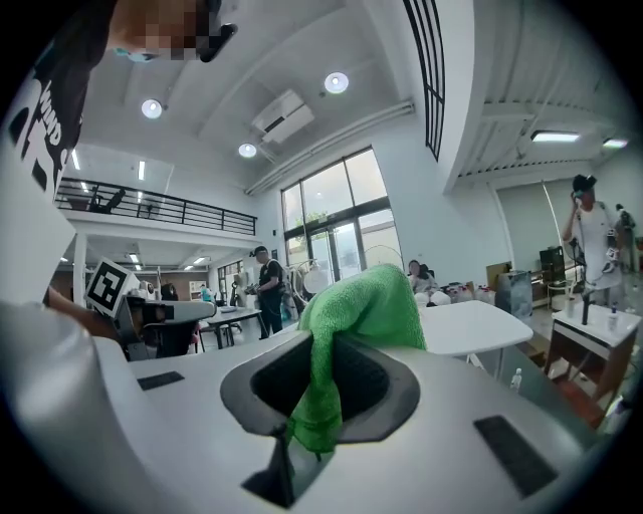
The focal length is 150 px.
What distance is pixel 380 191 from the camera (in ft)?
12.23

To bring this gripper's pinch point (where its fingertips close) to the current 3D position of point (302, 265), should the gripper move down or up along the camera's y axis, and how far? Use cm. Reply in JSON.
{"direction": "down", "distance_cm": 24.4}

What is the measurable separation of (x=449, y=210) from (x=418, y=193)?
31.04 inches

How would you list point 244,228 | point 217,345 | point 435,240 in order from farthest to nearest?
point 244,228
point 435,240
point 217,345

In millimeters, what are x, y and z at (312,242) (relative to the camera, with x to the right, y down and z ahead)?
(-252, -413, 4767)

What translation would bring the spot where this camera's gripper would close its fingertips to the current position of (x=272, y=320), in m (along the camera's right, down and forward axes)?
(-0.721, 0.935, 2.031)

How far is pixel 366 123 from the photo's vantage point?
129.63 inches

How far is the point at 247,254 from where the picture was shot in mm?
5751

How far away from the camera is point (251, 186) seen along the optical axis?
5351mm

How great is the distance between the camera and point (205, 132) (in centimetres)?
334.8

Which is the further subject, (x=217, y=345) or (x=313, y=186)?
(x=313, y=186)

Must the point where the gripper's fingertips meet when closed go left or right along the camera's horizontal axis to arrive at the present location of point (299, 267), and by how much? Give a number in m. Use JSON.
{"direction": "left", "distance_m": 0.604}

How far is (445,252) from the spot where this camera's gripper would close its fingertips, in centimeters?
362.3

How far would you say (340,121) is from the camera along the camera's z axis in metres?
3.60

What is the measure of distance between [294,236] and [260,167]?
347.8 cm

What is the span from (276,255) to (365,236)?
9.747 ft

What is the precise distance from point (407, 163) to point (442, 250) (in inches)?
88.64

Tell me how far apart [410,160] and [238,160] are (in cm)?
591.0

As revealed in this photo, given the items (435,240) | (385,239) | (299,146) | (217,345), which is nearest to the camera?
(217,345)

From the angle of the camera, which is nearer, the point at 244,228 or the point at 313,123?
the point at 313,123

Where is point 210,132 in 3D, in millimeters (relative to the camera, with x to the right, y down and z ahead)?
(-3554, -3984, 3416)

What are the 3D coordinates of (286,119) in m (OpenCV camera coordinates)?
(-0.914, -3.645, 3.225)

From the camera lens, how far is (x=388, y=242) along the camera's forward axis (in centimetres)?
359.3

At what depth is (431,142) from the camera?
250.4cm

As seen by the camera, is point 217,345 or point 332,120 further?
point 332,120

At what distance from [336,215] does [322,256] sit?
1.29m

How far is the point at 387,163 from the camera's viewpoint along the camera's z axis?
3.41 m
